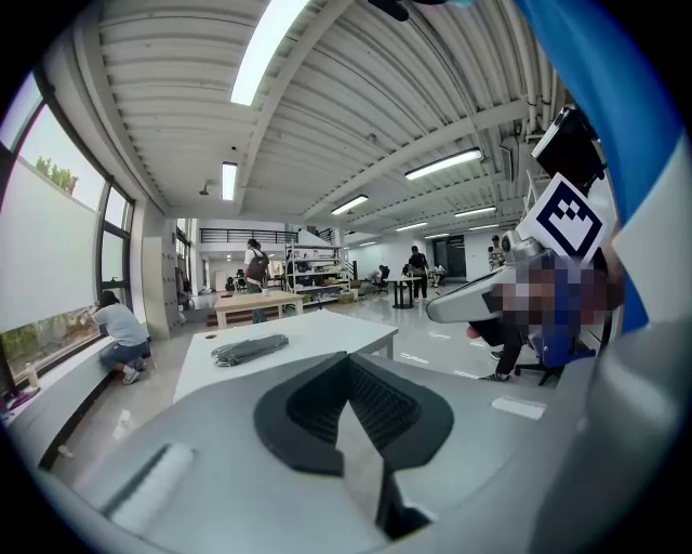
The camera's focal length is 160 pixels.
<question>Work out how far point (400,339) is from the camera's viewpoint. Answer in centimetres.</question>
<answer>233.9 centimetres</answer>
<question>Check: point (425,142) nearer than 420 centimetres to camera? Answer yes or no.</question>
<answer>Yes</answer>
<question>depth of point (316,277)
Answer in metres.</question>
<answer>5.137 metres</answer>
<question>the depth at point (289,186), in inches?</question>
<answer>128.2 inches</answer>
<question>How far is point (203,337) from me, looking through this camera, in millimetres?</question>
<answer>620 millimetres</answer>
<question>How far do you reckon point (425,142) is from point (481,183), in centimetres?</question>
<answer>239.7 centimetres</answer>
